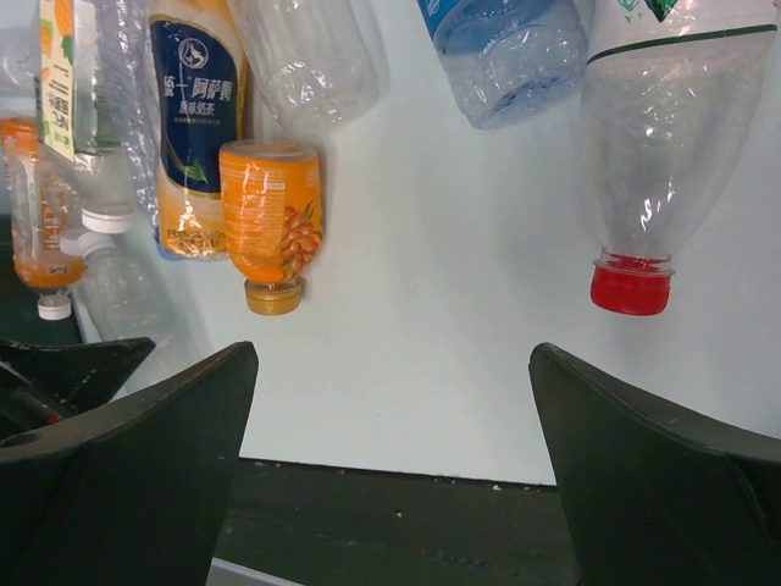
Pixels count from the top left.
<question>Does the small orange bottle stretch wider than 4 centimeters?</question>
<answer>Yes.</answer>
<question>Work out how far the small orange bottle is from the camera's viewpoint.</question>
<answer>The camera is 30.5 centimeters from the small orange bottle.</answer>
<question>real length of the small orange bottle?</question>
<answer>I'd say 11.8 centimeters.</answer>
